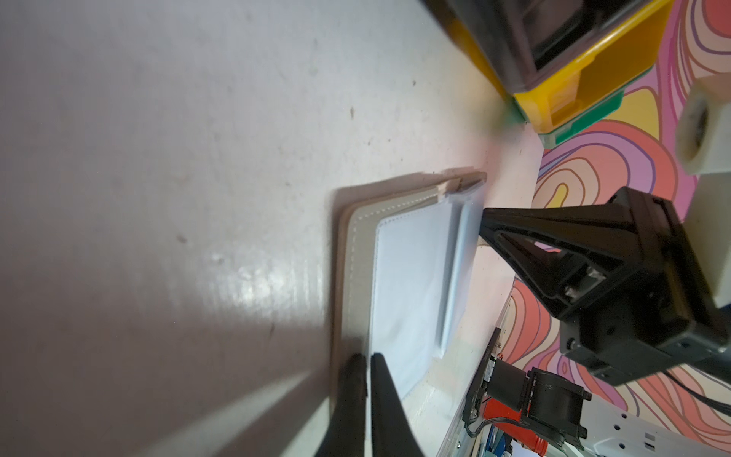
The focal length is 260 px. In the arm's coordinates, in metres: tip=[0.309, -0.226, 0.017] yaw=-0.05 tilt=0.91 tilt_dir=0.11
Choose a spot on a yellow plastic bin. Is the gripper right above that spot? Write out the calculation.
Yellow plastic bin: at (620, 58)
Going straight down, the gripper lands at: (349, 361)
Offset right in the picture: about 0.194 m
Offset up in the picture: about 0.120 m
Picture right, in the arm's axes = (cos(yaw), sin(yaw)) = (cos(-0.05), sin(-0.05)) = (0.999, -0.050)
Picture up, in the arm's axes = (-sin(yaw), cos(yaw)) = (0.050, 0.999)
Move = offset right * picture right + offset up * picture up = 0.194 * (0.999, -0.050) + 0.120 * (0.050, 0.999) = (0.200, 0.110) m
New position = tip + move = (0.309, -0.226) + (0.200, 0.110) = (0.509, -0.116) m
Distance to move = sqrt(0.200^2 + 0.110^2) = 0.228 m
Lined up (within 0.02 m)? 0.228 >= 0.02, so no
